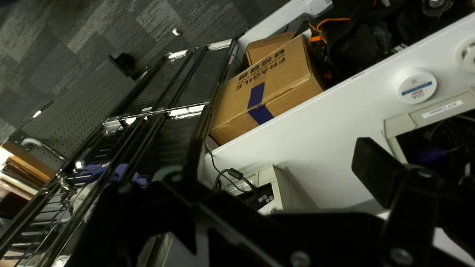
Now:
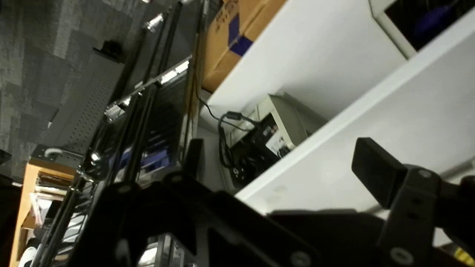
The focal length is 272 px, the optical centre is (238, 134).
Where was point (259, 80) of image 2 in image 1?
[267, 149]
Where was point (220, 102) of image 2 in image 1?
[224, 156]
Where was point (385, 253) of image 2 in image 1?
on the gripper
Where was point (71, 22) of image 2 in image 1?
[98, 25]
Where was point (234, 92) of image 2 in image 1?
[240, 151]
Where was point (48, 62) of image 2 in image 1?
[57, 51]
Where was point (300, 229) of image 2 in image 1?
on the gripper
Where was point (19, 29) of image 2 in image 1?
[45, 13]
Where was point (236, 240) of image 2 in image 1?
on the gripper
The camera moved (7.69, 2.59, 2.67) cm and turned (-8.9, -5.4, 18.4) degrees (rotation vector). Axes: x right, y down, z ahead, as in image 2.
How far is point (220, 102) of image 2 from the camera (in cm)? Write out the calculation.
Match in image 1: (224, 156)
Lens distortion: small
Without the rotation = (224, 156) rotated by (8.9, 5.4, -18.4) degrees = (250, 114)
Parallax in x = 250 - 220 = 30 px
Pixels from centre = 250 - 238 = 12 px
Depth = (focal length * move right - pixels from centre * move ahead) / parallax = (272 * 7.69 - 12 * 2.67) / 30 = (2091.68 - 32.04) / 30 = 2059.64 / 30 = 68.7 cm
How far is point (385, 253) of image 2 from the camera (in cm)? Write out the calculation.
Match in image 1: it moves with the camera, so can't triangulate
Estimated depth ~ 7.0 cm
